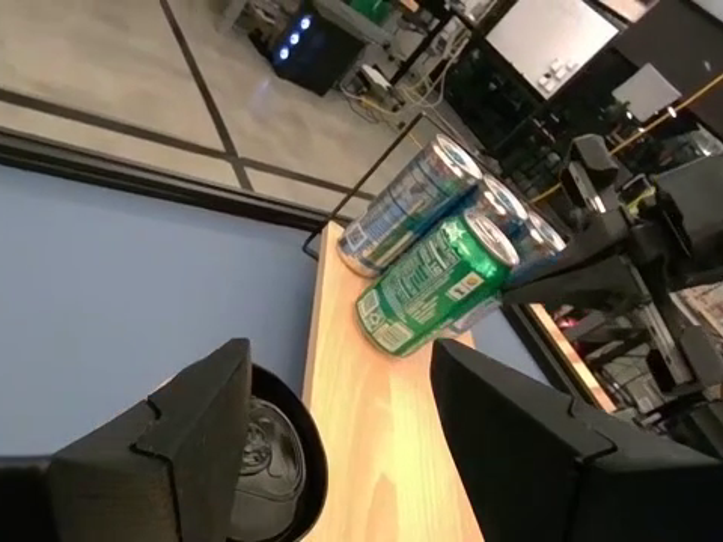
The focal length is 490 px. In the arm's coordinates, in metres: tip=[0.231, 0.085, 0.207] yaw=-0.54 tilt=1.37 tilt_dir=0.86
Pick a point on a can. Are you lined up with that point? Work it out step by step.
Can: pixel (270, 458)
Going straight down, the gripper lands: below the image
Offset right in the image ≈ 0.011 m
Offset up in the image ≈ 0.002 m
Image right, in the arm's axes = (cos(yaw), sin(yaw)) = (cos(-0.54), sin(-0.54)) = (0.858, -0.514)
Image up, in the arm's axes = (-sin(yaw), cos(yaw)) = (0.514, 0.858)
Move = offset right × image right + offset up × image up = 0.011 × (0.858, -0.514) + 0.002 × (0.514, 0.858) = (0.010, -0.004) m
New position = tip + move = (0.231, 0.085) + (0.010, -0.004) = (0.241, 0.081) m
Length of the move = √(0.010² + (-0.004)²) = 0.011 m
Lined up (within 0.02 m)? 0.011 < 0.02, so yes
